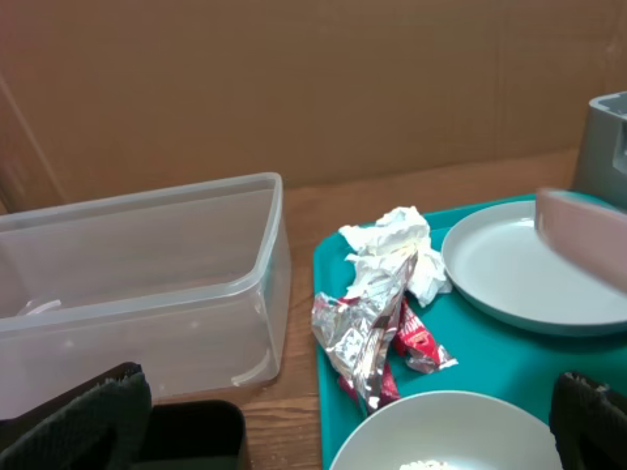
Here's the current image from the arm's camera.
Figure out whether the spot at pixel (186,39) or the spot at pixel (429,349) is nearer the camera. The spot at pixel (429,349) is closer to the camera.
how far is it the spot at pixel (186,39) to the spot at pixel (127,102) About 12.5 cm apart.
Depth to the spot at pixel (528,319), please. Around 28.9 cm.
